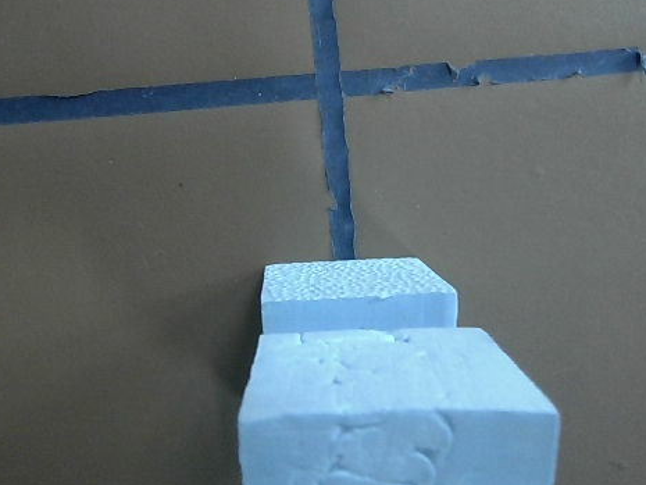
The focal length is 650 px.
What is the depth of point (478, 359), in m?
0.149
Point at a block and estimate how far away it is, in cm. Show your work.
Position in the image: (411, 407)
Edges: (241, 409), (555, 409)
Size in pixels = 555 − 241 = 314 px
True size ≈ 6.3 cm
Depth = focal length × true size ÷ size in pixels = 650 × 6.3 ÷ 314 = 13.0 cm
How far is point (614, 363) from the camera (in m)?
0.264
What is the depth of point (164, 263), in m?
0.244
